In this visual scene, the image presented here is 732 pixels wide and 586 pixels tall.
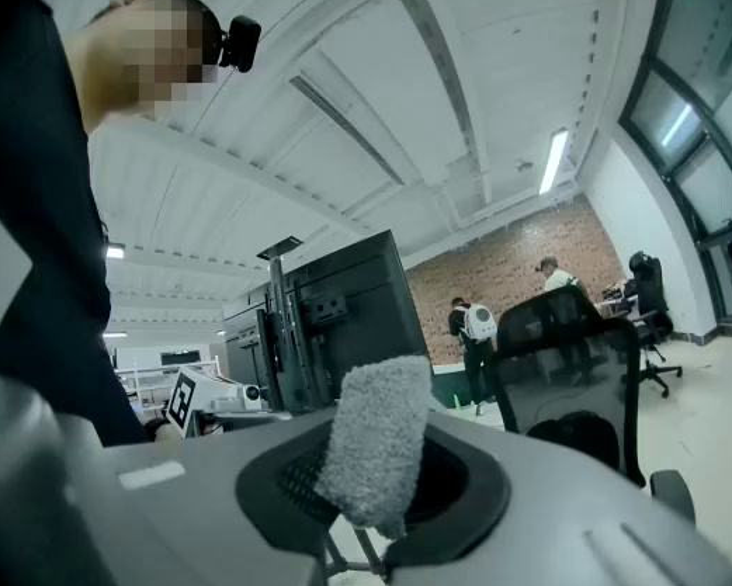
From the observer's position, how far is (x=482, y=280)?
3.248m

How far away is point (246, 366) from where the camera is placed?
3.625 feet

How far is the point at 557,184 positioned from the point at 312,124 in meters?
3.717

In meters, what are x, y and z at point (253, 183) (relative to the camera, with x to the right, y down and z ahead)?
(-1.017, -0.983, 1.693)

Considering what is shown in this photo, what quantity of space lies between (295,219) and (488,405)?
3.533 metres

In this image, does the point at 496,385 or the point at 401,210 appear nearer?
the point at 496,385

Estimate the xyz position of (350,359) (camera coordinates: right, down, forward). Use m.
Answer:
(-0.070, 0.292, 0.914)

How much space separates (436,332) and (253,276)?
3.263m

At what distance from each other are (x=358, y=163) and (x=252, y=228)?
59.28 inches

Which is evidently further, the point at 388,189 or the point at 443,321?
the point at 443,321

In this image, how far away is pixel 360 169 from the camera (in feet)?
6.852

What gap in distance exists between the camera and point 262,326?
96.6 centimetres

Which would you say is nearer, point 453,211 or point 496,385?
point 496,385

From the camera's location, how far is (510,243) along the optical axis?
3039mm

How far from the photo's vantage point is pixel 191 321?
419.2 centimetres

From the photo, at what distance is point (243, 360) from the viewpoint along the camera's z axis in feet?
3.683

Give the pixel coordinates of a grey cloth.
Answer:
(377, 439)

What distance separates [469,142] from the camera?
1.869 metres
